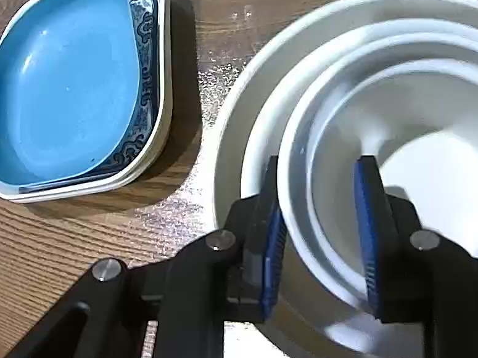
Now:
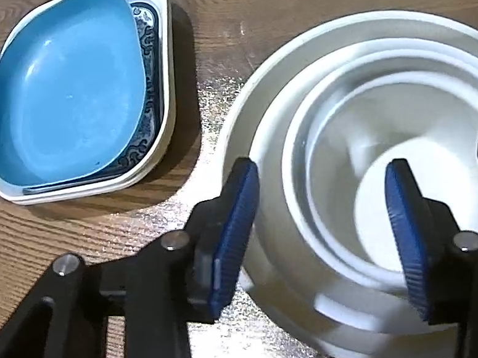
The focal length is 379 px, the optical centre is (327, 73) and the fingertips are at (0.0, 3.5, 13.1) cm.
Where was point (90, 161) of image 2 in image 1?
[85, 158]
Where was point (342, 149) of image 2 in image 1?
[353, 144]
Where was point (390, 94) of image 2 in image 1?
[412, 81]
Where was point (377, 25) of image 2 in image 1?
[389, 5]
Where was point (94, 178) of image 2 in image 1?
[89, 176]
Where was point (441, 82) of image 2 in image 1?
[466, 71]
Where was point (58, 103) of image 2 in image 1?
[55, 96]
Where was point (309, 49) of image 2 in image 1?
[312, 34]
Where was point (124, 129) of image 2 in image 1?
[119, 123]
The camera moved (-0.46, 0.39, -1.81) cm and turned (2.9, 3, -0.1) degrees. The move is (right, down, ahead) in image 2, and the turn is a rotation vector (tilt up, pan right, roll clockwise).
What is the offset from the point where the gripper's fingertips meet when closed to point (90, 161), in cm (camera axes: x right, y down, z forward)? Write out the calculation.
Same point in image 1: (85, 158)
Lens distortion: significant, but it mostly cancels in the depth
Without the rotation = (85, 158) rotated by (-2.9, -3, 0.1) degrees = (52, 181)
Disparity in x = 52 − 90 = -38 px
Pixels from centre = 52 − 327 = -275 px
Depth = (focal length × move right − pixels from centre × move ahead) ÷ disparity = (379 × (-0.46) − (-275) × (-1.81)) ÷ (-38) = (-174.34 − 497.75) ÷ (-38) = -672.09 ÷ (-38) = 17.7 cm
Right of the camera ≈ -13.2 cm
Down from the camera ≈ 4.9 cm
From the fingertips = (right, down, depth) − fingertips = (-13.2, 4.9, 17.7) − (0.0, 3.5, 13.1) = (-13.2, 1.4, 4.6) cm
Between the fingers? no
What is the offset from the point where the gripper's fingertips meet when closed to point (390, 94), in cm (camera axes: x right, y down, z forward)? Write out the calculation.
Same point in image 1: (412, 81)
Lens distortion: small
Without the rotation = (412, 81) rotated by (-2.9, -3, 0.1) degrees = (392, 100)
Disparity in y = 100 − 94 = 6 px, too small to triangulate
Depth by eye ≈ 15.0 cm
Right of the camera = (x − centre x) × depth ÷ focal length = (390 − 327) × 15.0 ÷ 379 = 2.5 cm
Down from the camera = (y − centre y) × depth ÷ focal length = (94 − 73) × 15.0 ÷ 379 = 0.8 cm
From the fingertips = (right, down, depth) − fingertips = (2.5, 0.8, 15.0) − (0.0, 3.5, 13.1) = (2.5, -2.7, 1.9) cm
Between the fingers? no
